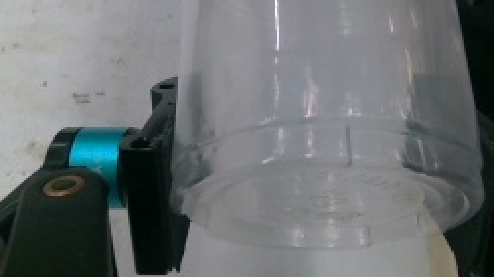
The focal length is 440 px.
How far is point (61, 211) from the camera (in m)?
0.065
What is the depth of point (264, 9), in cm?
8.1
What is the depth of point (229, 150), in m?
0.075
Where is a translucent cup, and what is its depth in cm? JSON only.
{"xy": [328, 158], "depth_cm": 7.0}
